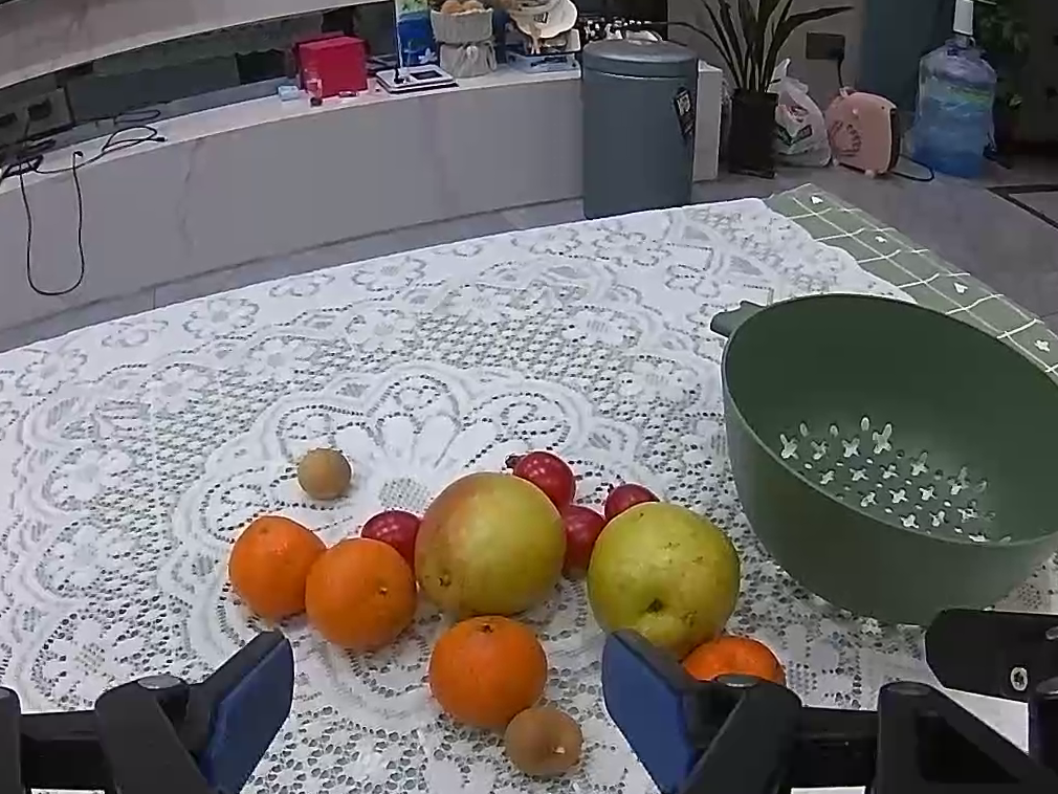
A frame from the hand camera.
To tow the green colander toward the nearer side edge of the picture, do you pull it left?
no
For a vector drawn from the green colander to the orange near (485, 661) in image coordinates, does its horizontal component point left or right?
left
